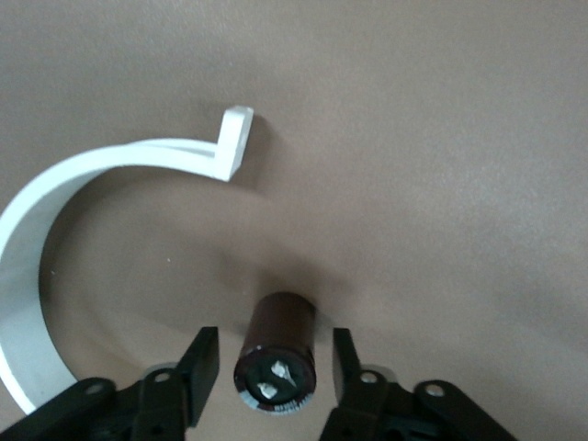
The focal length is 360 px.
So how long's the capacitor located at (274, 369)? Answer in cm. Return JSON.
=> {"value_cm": 5.0}
